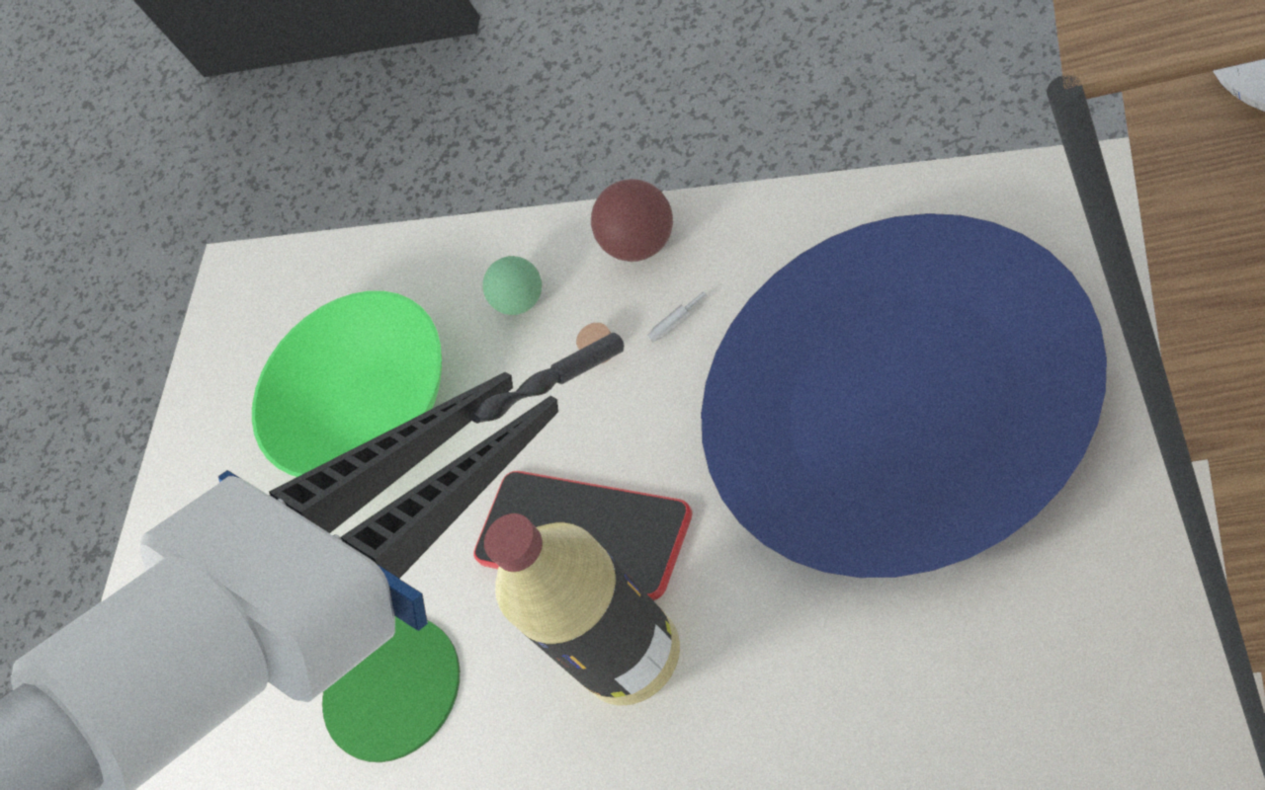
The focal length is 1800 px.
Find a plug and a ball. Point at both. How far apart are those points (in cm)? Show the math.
Plug: pixel (673, 319), depth ~ 124.8 cm
Ball: pixel (512, 284), depth ~ 128.1 cm
Gap across the image ~ 11.7 cm
Depth gap = 128.1 - 124.8 = 3.3 cm
Total distance = sqrt(gap across the image**2 + depth gap**2) = sqrt(11.7**2 + 3.3**2) = 12.2 cm
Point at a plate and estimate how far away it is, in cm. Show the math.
Position in the image: (903, 395)
Opposite edges: (710, 473), (1097, 318)
Size in the image = sqrt((1097 - 710)**2 + (473 - 318)**2) = 417 px
Physical size ~ 26.0 cm
Distance = focal length * physical size / size in the image = 1800 * 26.0 / 417 = 112.2 cm
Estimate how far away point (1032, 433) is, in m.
1.101
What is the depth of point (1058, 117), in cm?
45.7
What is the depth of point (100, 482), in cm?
248.1
